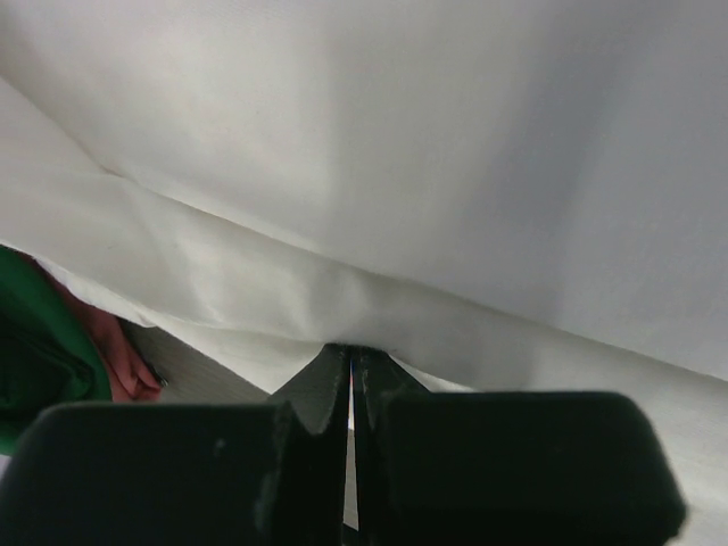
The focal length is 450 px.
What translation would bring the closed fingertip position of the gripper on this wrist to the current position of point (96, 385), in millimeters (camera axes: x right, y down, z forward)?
(-126, 34, 63)

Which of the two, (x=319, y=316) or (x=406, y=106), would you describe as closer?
(x=406, y=106)

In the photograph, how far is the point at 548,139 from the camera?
0.273 feet

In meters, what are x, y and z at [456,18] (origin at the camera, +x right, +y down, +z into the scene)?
(0.016, -0.046, 0.080)

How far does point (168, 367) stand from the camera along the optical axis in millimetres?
253

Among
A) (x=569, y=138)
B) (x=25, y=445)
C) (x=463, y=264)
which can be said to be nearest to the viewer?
(x=25, y=445)

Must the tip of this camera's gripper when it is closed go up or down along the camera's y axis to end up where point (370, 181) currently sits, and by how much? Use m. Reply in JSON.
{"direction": "up", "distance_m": 0.040}

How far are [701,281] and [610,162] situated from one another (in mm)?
30

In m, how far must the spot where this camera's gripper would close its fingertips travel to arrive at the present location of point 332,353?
0.037

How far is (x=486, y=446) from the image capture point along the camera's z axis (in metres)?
0.032

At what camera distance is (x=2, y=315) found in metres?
0.194

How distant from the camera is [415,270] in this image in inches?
4.44

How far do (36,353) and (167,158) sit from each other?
14.2 centimetres

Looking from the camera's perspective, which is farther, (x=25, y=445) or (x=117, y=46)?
(x=117, y=46)

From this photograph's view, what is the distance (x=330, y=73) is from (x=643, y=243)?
0.237 feet

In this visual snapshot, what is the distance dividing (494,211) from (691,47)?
4.1cm

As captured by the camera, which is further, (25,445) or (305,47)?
(305,47)

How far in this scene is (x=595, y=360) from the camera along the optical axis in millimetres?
109

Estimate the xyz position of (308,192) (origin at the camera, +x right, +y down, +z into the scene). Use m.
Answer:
(-0.014, -0.021, 0.113)

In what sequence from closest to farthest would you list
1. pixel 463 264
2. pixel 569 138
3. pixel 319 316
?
1. pixel 569 138
2. pixel 463 264
3. pixel 319 316

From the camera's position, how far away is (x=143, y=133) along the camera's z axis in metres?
0.127

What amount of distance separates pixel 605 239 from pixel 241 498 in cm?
8.5

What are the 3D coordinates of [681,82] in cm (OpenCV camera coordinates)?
(5.1, -3.1, 7.1)

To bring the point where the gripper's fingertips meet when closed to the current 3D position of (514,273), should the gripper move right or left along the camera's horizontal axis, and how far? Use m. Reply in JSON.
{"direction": "right", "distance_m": 0.037}

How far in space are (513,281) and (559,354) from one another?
2.6 centimetres

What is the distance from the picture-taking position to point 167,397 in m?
0.283

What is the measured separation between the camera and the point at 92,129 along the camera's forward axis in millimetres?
136
